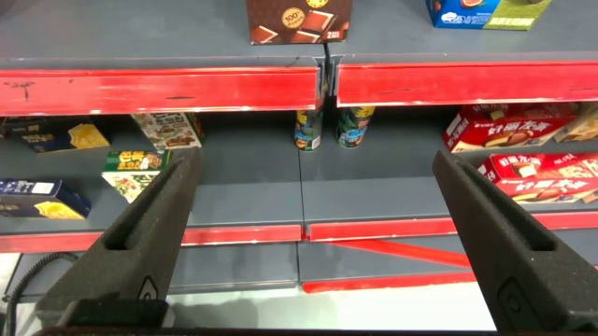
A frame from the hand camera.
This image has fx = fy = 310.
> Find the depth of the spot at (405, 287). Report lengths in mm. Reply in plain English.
Close to 930 mm.
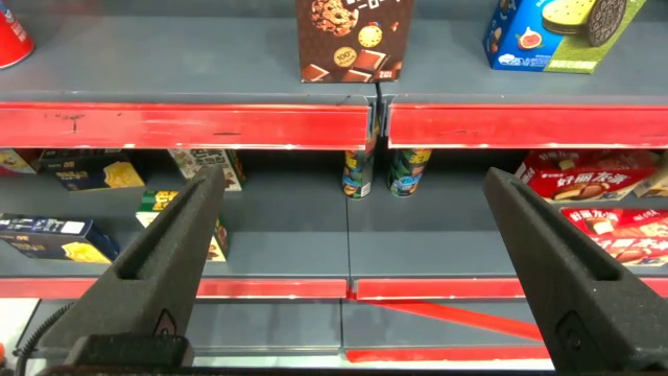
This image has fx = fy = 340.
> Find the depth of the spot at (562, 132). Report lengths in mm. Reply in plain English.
Close to 310 mm.
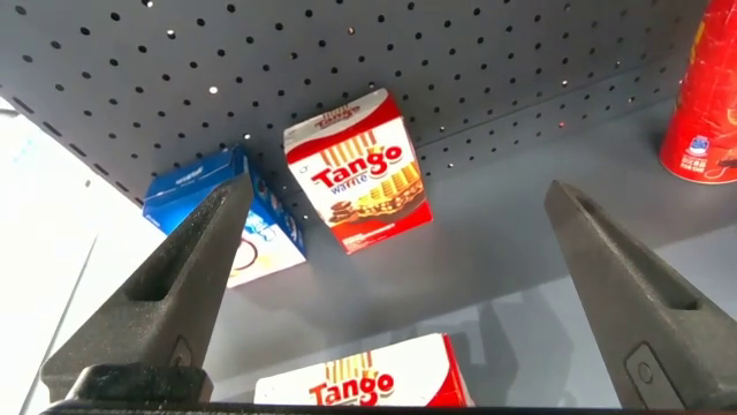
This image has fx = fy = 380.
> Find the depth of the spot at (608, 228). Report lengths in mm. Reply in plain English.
Close to 94 mm.
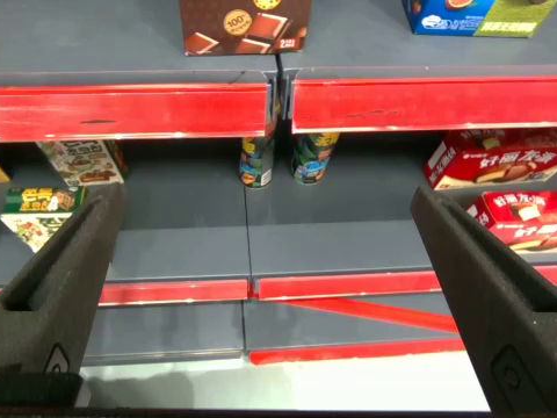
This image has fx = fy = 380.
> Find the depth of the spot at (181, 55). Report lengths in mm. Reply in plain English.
Close to 280 mm.
